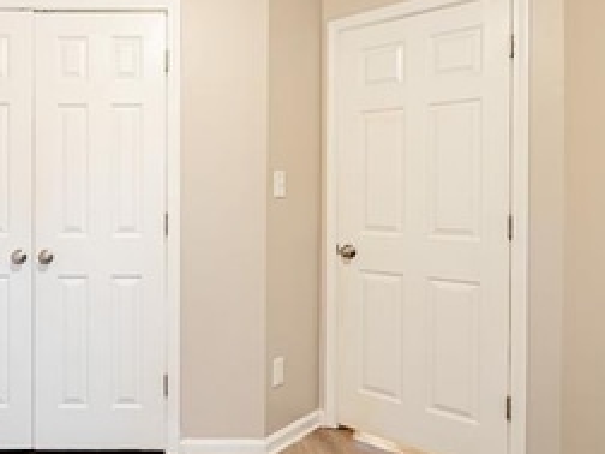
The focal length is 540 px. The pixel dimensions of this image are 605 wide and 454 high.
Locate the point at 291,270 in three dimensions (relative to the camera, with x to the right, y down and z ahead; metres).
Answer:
(-0.10, 0.20, 2.62)

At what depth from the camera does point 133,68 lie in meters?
2.27

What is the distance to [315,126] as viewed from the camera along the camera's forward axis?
8.97 feet

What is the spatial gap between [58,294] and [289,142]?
127 cm

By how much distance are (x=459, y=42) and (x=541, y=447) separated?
1653mm

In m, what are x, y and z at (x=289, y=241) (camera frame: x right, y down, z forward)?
(-0.11, 0.06, 2.60)

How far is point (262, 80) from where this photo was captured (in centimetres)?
241

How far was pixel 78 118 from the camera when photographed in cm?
223

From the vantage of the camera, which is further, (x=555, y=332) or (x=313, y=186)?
(x=313, y=186)

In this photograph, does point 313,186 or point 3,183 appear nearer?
point 3,183

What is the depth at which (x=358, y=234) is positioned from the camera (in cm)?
273

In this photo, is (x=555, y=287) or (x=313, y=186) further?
(x=313, y=186)

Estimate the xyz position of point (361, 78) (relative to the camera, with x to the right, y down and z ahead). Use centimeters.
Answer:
(23, -72, 268)

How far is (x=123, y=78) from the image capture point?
89.2 inches

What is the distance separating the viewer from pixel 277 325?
8.36 ft

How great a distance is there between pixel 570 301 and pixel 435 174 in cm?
70

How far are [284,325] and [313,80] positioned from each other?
3.93 ft

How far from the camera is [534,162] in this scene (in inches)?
92.0

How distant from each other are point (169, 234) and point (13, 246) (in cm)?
70

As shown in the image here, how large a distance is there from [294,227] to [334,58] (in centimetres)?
86

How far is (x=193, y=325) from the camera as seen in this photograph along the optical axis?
7.86 ft
